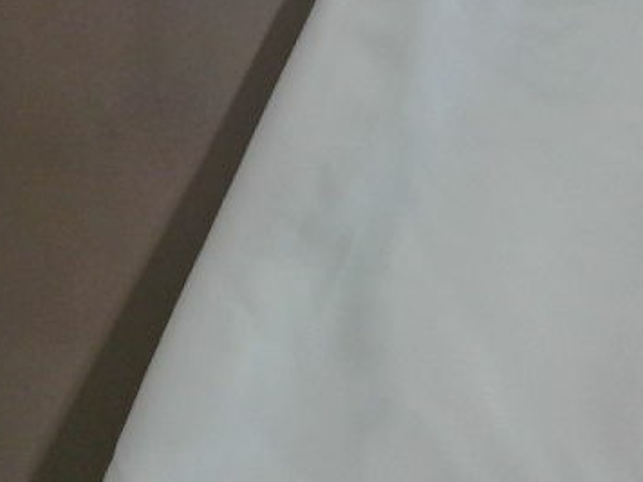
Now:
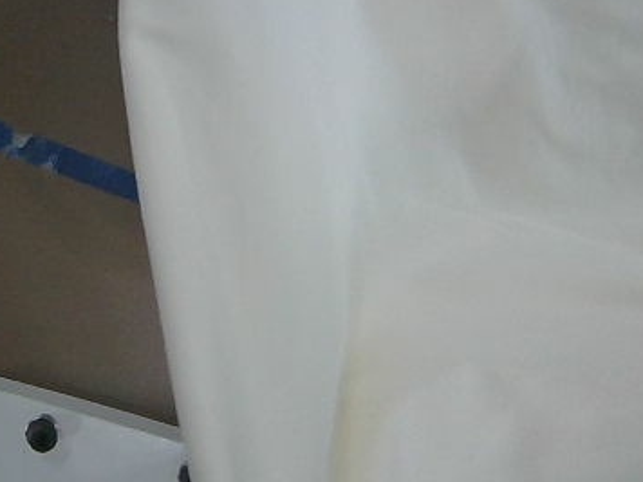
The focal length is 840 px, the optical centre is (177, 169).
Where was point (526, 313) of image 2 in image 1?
out of view
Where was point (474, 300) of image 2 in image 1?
out of view
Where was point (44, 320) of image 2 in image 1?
out of view
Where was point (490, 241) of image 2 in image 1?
out of view
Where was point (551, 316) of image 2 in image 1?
out of view
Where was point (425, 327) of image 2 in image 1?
out of view
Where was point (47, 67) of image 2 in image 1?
out of view
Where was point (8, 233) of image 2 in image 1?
out of view
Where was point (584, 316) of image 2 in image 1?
out of view
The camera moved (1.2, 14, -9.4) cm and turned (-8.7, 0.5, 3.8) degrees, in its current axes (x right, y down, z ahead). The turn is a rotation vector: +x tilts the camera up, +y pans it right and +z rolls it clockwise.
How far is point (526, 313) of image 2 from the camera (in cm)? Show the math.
In image 1: out of view, so can't triangulate
Depth: about 33.9 cm
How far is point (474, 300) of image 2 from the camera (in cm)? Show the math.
In image 1: out of view, so can't triangulate
Depth: about 33.2 cm
